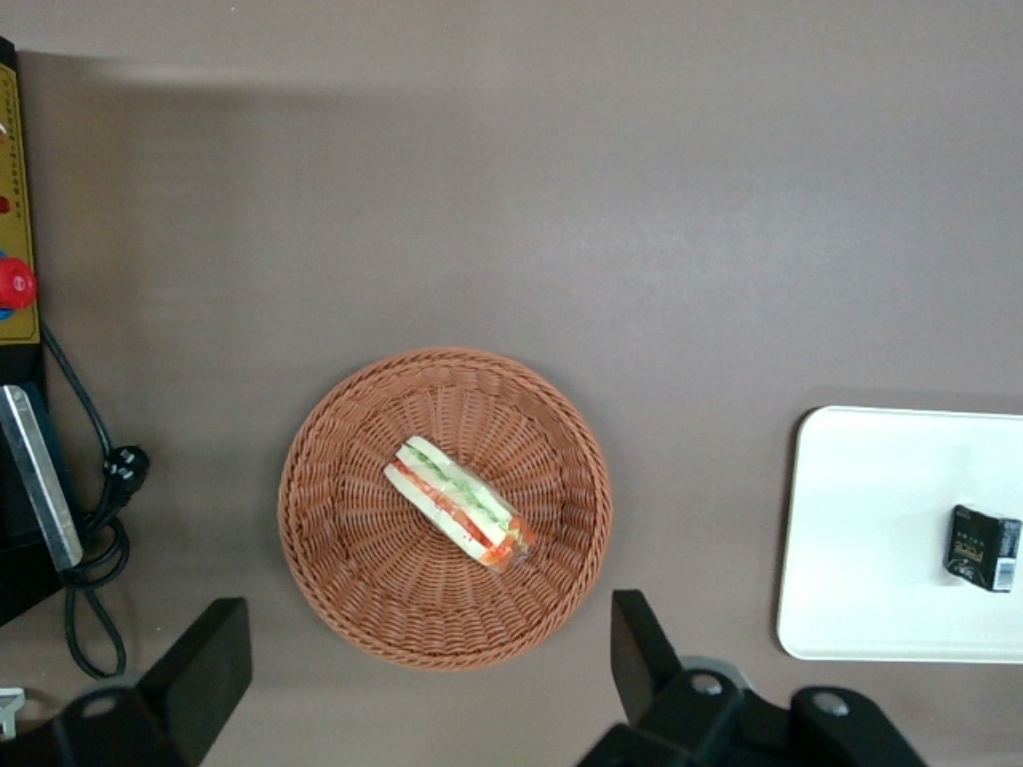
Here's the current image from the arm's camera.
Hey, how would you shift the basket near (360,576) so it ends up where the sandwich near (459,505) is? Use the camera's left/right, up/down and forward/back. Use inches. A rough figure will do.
Right by 4 in, up by 3 in, back by 3 in.
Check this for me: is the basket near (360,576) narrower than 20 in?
Yes.
